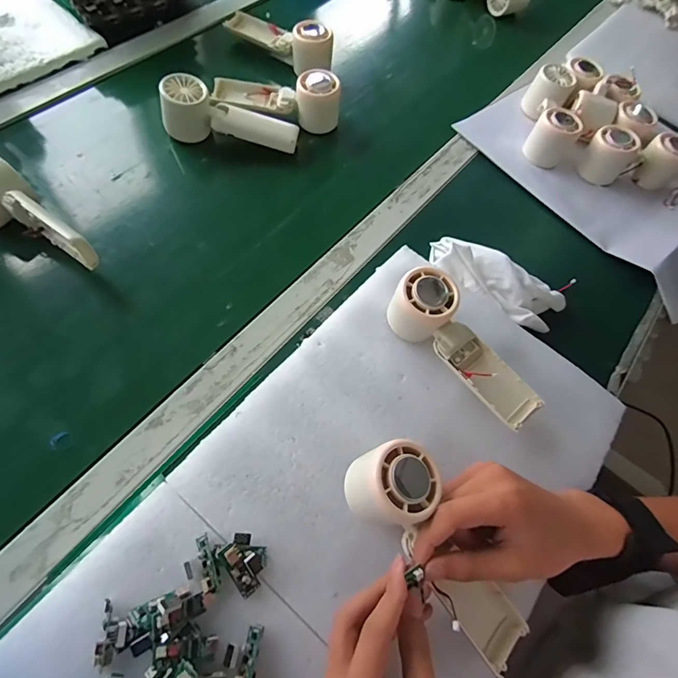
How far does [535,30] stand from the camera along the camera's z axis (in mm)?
761

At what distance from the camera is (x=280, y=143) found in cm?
51.3

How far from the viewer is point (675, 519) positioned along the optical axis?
347 mm

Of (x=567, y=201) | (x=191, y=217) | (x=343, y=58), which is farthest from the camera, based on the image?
(x=343, y=58)

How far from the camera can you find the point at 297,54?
582mm

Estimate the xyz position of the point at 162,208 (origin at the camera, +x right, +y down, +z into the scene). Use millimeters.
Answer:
(-202, -150, 471)

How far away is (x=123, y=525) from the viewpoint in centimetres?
29.9

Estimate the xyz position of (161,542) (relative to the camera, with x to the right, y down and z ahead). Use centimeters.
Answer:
(-12.9, 14.8, 29.9)

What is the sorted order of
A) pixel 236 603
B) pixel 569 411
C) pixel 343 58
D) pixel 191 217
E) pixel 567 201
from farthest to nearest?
1. pixel 343 58
2. pixel 567 201
3. pixel 191 217
4. pixel 569 411
5. pixel 236 603

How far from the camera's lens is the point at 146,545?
0.974 ft

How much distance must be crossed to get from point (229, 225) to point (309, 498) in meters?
0.312

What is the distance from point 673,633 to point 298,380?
11.82 inches

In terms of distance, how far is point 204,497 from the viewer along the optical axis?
0.314m

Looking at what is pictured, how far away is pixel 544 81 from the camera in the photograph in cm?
57.5

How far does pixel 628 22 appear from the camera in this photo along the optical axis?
2.439ft

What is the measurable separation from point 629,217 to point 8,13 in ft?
2.914

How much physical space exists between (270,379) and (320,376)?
0.044 metres

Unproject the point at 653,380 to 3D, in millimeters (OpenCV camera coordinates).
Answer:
(517, 69, 676)

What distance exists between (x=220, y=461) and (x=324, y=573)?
116 mm

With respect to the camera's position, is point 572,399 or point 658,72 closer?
point 572,399

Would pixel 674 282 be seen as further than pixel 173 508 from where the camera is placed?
Yes

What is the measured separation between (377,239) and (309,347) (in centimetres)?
17.4

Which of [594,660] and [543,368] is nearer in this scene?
[594,660]
